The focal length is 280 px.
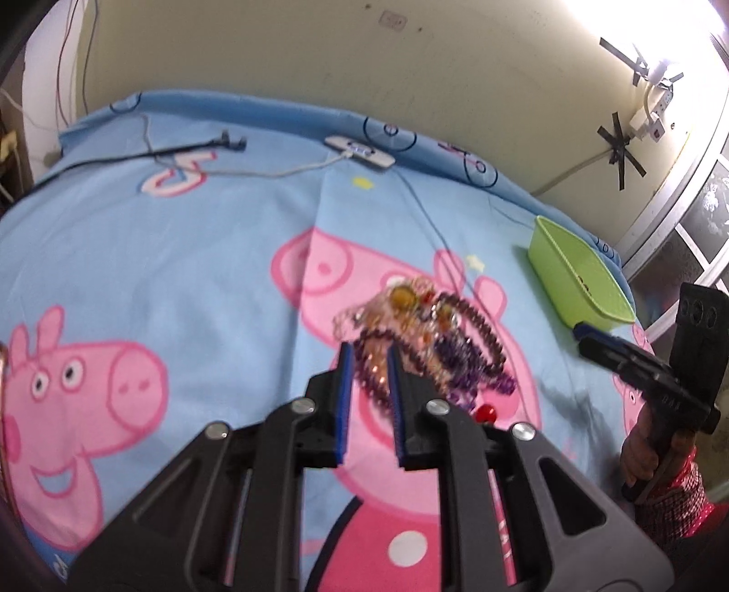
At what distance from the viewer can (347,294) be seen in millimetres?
198

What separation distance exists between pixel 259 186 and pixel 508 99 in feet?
1.274

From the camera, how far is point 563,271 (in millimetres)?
264

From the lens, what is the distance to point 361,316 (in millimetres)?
189

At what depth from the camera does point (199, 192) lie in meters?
0.213

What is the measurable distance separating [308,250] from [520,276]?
244mm

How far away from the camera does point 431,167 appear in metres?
0.391

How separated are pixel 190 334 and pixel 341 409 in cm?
11.2

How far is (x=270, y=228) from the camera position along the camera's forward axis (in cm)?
21.3

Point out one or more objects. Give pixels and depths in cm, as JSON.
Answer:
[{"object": "bedsheet", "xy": [192, 255], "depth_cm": 17.1}]

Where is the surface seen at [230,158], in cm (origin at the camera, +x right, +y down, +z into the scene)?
(-15.4, -14.6, 26.3)

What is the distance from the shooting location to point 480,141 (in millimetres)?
390

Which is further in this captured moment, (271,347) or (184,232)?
(184,232)

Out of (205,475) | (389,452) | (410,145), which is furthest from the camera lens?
(410,145)

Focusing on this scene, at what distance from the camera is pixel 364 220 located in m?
0.262

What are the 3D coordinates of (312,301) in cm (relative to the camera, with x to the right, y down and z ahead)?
(-3.7, 0.8, 18.3)

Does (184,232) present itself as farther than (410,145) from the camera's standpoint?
No

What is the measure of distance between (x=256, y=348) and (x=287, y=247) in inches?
3.39
